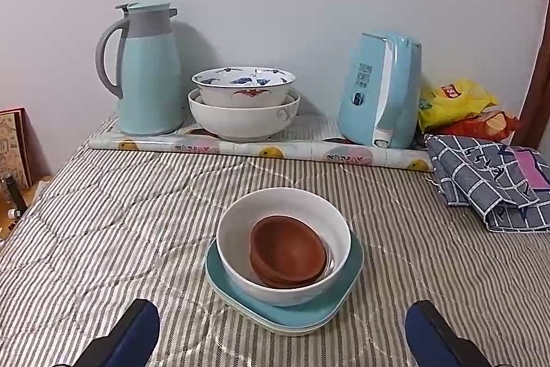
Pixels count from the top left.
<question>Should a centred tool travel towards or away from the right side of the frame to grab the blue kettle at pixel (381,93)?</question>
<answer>towards</answer>
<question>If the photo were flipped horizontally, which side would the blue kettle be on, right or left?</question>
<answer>left</answer>
